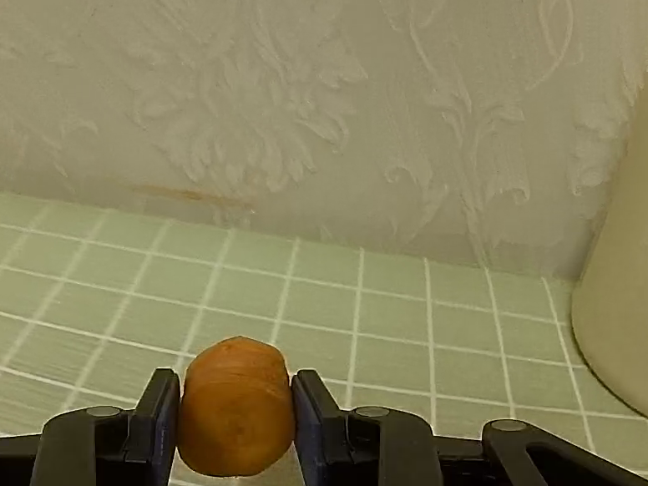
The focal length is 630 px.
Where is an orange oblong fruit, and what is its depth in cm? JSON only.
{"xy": [238, 424], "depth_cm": 12.6}
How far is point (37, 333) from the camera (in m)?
0.286
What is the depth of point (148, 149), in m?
0.386
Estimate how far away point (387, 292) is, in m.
0.327
